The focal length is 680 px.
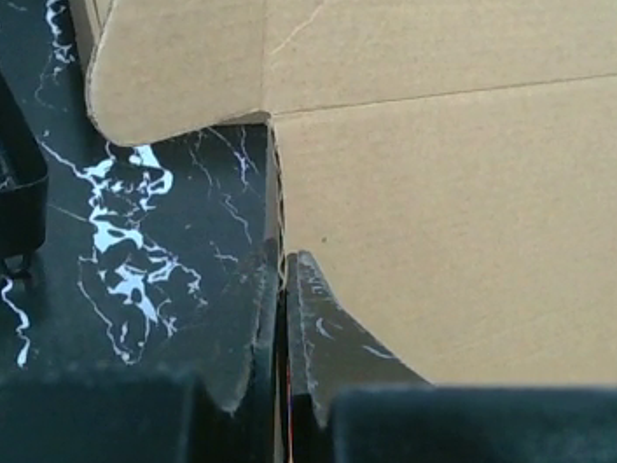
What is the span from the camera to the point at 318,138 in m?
0.173

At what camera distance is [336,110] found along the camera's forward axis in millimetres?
172

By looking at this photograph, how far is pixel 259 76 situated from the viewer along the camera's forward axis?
0.153 metres

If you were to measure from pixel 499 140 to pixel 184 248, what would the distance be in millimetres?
232

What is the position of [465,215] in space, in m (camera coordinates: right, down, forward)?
(0.051, -0.005, 0.221)

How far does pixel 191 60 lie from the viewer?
0.140 m

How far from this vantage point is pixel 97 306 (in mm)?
363

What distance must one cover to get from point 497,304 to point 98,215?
24.3cm

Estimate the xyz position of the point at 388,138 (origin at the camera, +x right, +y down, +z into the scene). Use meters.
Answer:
(0.022, -0.026, 0.187)

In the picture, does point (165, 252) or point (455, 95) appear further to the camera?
point (165, 252)

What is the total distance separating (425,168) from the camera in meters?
0.201

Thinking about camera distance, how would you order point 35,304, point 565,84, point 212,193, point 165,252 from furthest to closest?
point 212,193 → point 165,252 → point 35,304 → point 565,84

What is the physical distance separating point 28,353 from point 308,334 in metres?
0.282

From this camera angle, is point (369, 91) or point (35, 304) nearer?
point (369, 91)

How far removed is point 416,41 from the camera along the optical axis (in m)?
0.176

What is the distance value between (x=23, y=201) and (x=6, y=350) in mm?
76

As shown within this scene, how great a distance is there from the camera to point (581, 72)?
0.222 meters

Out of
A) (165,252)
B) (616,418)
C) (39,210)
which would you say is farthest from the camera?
(165,252)

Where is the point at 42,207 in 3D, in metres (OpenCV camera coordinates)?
(-0.130, -0.012, 0.330)

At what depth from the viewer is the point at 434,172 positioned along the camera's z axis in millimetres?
203

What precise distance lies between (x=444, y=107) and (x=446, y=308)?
0.244 ft

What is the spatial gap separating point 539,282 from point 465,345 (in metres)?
0.040
